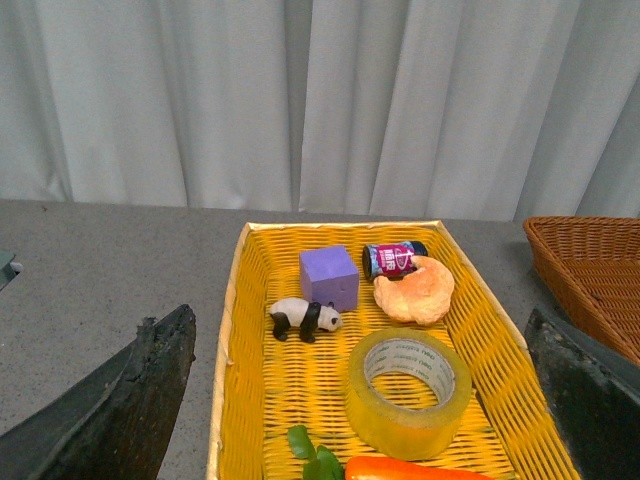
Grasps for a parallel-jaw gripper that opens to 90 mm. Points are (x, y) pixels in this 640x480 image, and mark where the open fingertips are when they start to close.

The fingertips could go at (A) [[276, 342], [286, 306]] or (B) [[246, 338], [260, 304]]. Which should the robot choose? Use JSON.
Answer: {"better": "A", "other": "misses"}

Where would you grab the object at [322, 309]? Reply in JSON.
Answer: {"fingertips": [[265, 321], [344, 332]]}

